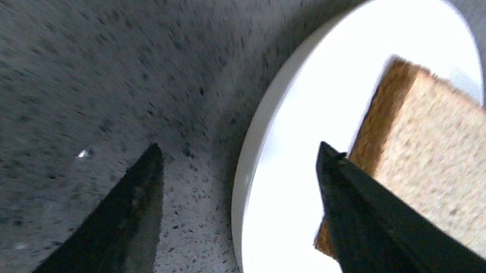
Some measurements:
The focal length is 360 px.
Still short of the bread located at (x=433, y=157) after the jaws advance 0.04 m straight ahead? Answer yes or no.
Yes

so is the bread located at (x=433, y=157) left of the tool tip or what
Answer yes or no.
No

